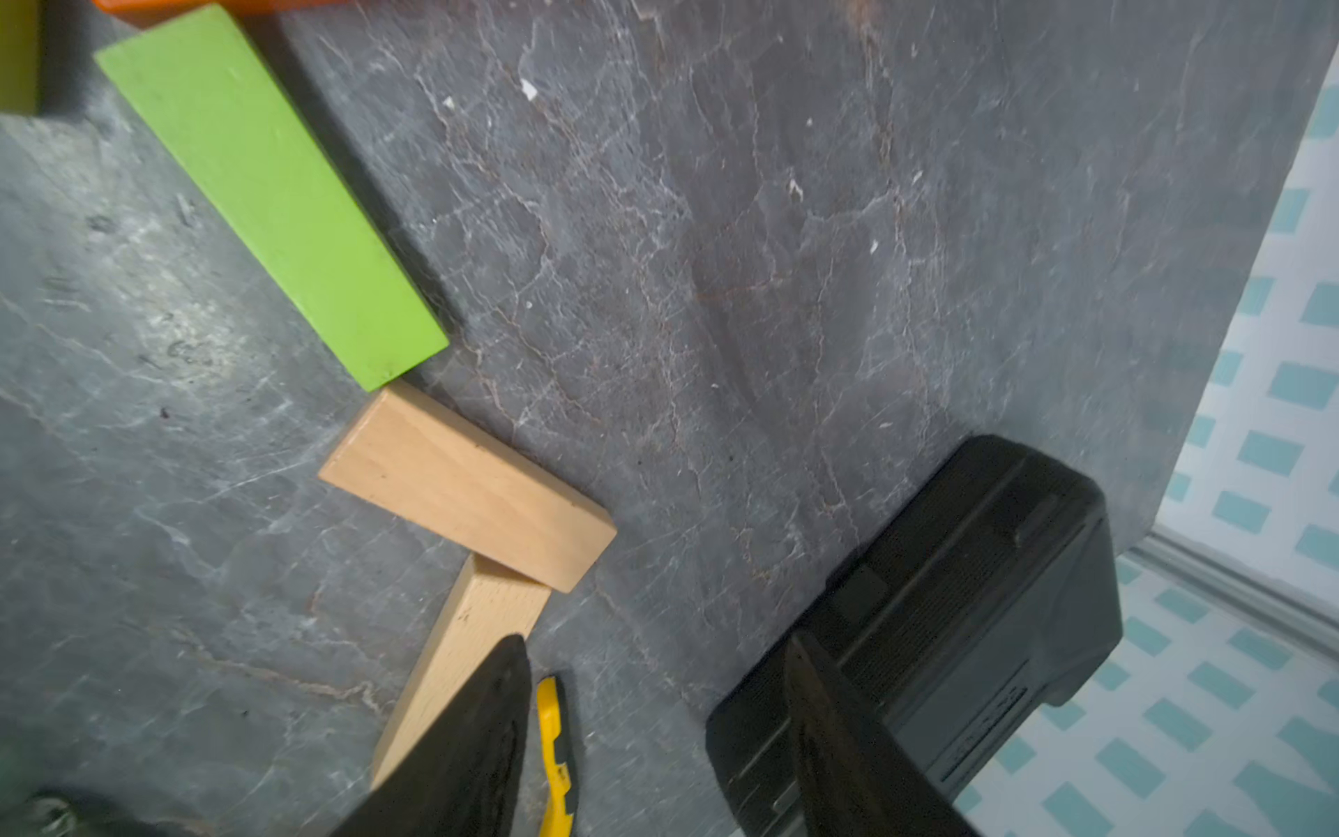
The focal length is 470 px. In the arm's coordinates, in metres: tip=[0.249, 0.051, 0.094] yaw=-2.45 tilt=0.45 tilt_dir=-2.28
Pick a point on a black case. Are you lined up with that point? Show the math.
Black case: pixel (969, 623)
Spot straight below the gripper: (558, 469)
Error right in the picture ≈ 0.175 m
Error up in the picture ≈ -0.090 m
Picture right, in the arm's axes = (cos(yaw), sin(yaw)) = (cos(-2.45), sin(-2.45)) = (-0.770, -0.638)
Picture up, in the arm's axes = (-sin(yaw), cos(yaw)) = (0.638, -0.770)
Move = error right × picture right + error up × picture up = 0.175 × (-0.770, -0.638) + (-0.090) × (0.638, -0.770) = (-0.192, -0.042) m
Target = tip + move = (0.249, 0.051) + (-0.192, -0.042) = (0.057, 0.009) m
Distance to move = √((-0.192)² + (-0.042)²) = 0.197 m
Lined up (within 0.02 m)? 0.197 ≥ 0.02, so no
